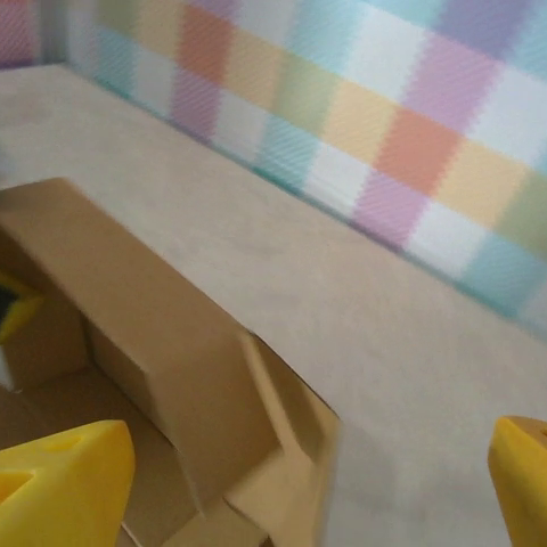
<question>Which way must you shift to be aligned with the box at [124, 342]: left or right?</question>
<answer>Left.</answer>
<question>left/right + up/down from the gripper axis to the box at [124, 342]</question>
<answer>Left: 67 millimetres / down: 21 millimetres.</answer>
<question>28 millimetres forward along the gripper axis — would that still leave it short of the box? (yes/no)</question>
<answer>Yes.</answer>
